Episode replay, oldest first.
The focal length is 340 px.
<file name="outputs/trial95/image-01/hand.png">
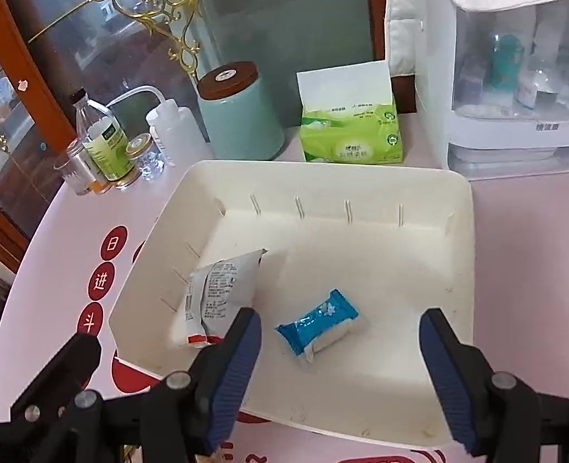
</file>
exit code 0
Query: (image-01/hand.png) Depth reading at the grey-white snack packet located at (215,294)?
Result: about 31.8 centimetres
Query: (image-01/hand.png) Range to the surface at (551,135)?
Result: about 27.2 centimetres
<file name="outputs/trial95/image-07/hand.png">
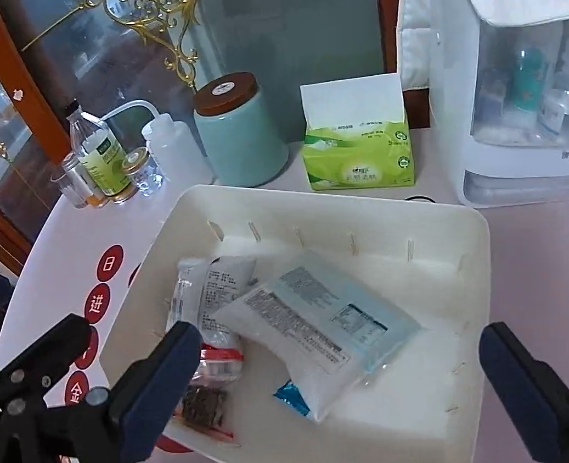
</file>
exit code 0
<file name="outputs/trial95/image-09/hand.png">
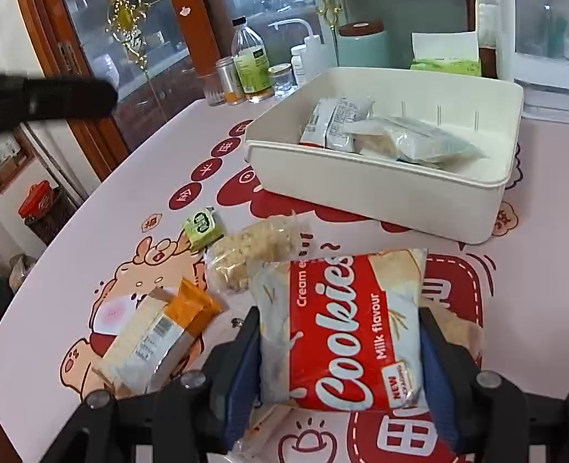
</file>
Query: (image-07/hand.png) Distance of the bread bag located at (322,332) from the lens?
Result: about 26.6 centimetres
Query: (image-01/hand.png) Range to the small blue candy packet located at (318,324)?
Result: about 30.0 centimetres
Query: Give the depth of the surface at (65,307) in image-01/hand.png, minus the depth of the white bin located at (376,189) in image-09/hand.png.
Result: 12.1 centimetres
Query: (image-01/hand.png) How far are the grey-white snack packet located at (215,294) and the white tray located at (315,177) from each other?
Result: about 15.7 centimetres
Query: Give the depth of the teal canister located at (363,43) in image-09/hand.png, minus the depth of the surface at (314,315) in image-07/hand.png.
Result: 23.9 centimetres
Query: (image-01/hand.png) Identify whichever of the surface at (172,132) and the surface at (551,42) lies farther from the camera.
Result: the surface at (172,132)
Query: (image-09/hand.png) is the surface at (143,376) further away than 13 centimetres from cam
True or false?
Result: true
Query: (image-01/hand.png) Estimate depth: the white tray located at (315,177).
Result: about 34.8 centimetres
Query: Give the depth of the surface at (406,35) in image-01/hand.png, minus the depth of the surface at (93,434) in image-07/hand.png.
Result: 29.4 centimetres
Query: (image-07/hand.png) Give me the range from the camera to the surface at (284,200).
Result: about 32.7 centimetres
